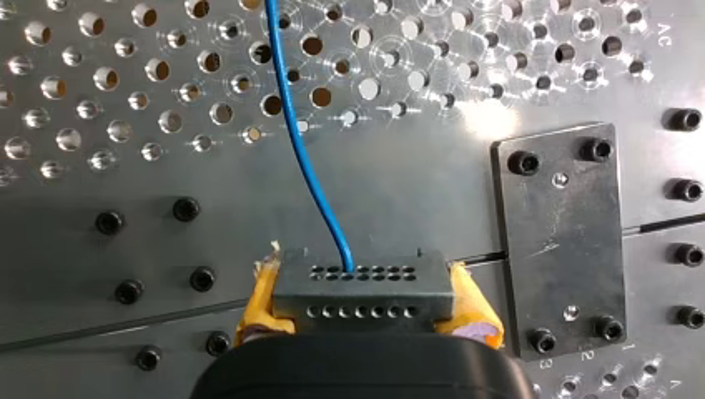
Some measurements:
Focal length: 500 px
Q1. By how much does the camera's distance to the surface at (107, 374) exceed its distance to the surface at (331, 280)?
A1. 10.1 cm

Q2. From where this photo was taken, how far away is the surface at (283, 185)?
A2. 20.7 cm

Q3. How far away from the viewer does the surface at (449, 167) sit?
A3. 21.1 cm

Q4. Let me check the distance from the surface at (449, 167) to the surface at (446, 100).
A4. 2.7 cm

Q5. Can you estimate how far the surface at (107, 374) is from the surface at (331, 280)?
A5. 15.3 cm

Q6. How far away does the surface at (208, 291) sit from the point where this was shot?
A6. 21.3 cm

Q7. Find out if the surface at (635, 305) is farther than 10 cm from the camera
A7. Yes

